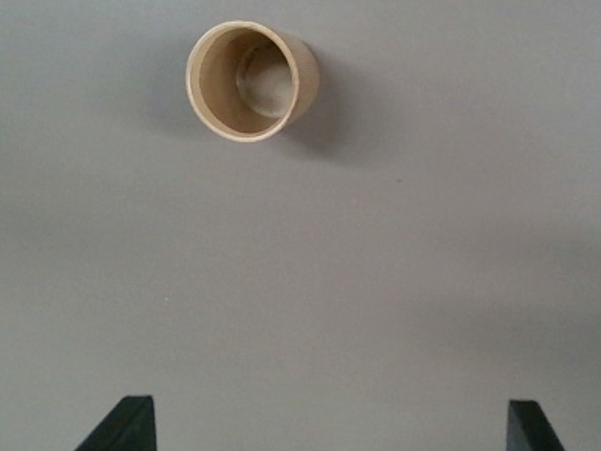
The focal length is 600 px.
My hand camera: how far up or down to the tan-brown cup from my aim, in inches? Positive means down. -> -4.7
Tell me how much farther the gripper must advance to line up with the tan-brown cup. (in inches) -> 15.2
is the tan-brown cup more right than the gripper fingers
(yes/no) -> no
